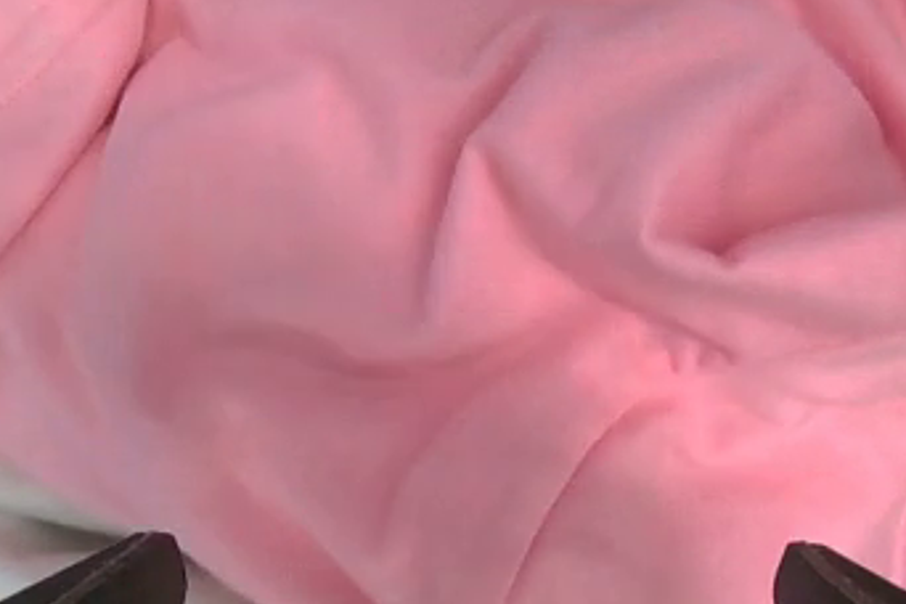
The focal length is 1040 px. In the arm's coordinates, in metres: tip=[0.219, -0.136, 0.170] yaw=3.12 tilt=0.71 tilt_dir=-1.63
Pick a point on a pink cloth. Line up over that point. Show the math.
Pink cloth: at (496, 221)
Going straight down, the gripper lands at: (468, 513)
Error right in the image ≈ 0.005 m
Error up in the image ≈ 0.049 m
Image right, in the arm's axes = (cos(yaw), sin(yaw)) = (cos(3.12), sin(3.12)) = (-1.000, 0.022)
Image up, in the arm's axes = (-sin(yaw), cos(yaw)) = (-0.022, -1.000)
Move = error right · image right + error up · image up = 0.005 · (-1.000, 0.022) + 0.049 · (-0.022, -1.000) = (-0.006, -0.049) m
New position = tip + move = (0.219, -0.136) + (-0.006, -0.049) = (0.213, -0.185) m
Distance to move = √((-0.006)² + (-0.049)²) = 0.049 m
Lined up already (within 0.02 m)? 0.049 ≥ 0.02, so no
